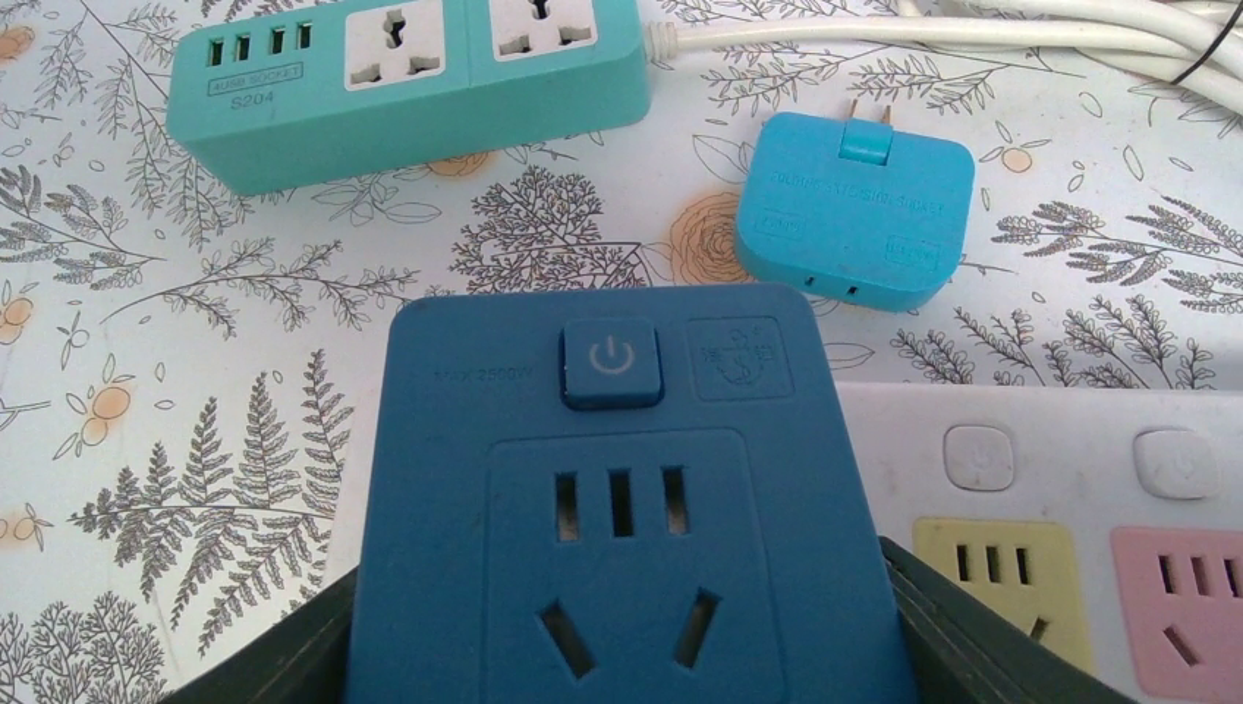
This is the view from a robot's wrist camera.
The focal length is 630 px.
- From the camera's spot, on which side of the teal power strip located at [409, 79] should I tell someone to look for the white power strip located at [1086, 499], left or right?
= right
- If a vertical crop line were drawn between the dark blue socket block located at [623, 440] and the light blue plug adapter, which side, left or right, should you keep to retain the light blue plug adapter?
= right
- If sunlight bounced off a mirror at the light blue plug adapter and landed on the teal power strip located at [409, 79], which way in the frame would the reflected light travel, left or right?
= left
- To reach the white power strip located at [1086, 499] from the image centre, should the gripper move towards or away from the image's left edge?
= away from
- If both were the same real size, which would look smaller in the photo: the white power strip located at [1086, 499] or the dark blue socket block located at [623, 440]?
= the white power strip
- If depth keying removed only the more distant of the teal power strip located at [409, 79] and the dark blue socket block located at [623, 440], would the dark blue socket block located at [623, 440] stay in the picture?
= yes
